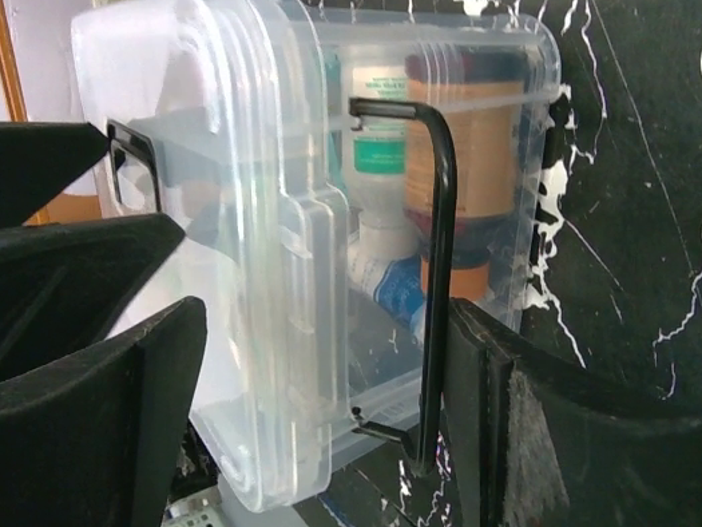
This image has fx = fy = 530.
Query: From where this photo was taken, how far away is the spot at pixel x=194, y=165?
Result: 15.0 centimetres
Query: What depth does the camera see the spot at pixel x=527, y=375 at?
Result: 8.7 centimetres
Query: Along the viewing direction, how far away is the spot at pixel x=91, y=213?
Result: 55.4 centimetres
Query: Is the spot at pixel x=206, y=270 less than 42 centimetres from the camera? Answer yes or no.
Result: yes
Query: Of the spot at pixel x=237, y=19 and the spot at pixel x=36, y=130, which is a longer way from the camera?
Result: the spot at pixel x=36, y=130
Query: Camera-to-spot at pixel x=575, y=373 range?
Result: 8.9 centimetres
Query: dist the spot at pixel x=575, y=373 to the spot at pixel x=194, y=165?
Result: 11.3 centimetres
